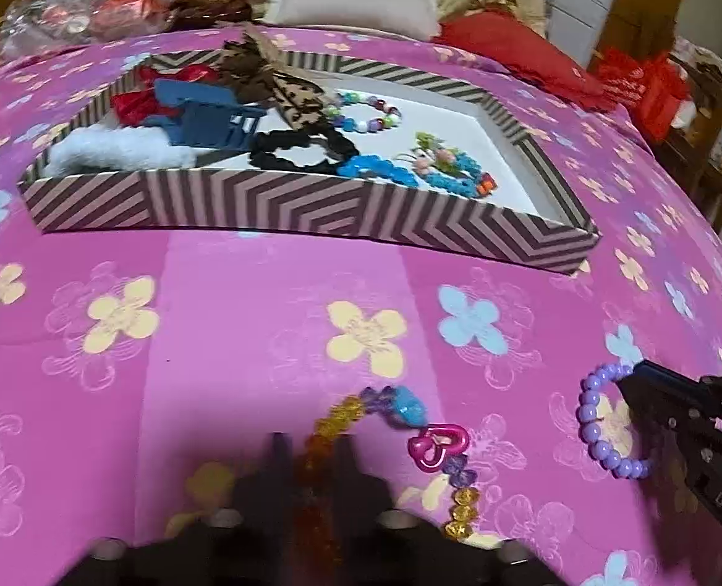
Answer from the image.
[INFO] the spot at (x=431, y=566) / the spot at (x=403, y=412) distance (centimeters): 7.4
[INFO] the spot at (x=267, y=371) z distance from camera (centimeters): 13.9
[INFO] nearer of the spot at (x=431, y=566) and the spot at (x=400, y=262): spot at (x=431, y=566)
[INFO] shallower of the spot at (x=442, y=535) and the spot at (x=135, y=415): spot at (x=442, y=535)
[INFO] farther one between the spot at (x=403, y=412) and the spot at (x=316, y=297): spot at (x=316, y=297)
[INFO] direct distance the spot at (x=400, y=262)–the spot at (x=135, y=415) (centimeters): 14.0
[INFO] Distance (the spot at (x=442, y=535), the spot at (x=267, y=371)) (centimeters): 9.1
